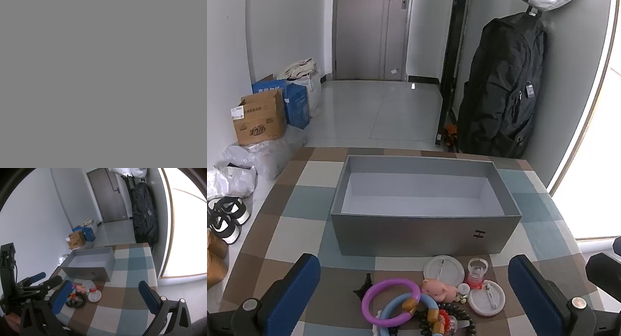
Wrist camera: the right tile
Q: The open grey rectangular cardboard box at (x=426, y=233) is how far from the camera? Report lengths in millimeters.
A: approx. 198mm
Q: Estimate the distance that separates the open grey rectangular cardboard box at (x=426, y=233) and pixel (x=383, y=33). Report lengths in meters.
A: approx. 2.468m
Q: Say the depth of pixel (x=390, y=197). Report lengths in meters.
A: approx. 0.288m
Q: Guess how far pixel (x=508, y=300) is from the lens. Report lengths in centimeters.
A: approx. 18.0cm
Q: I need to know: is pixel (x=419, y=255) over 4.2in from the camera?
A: yes
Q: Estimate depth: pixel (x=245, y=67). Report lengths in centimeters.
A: approx. 88.7cm
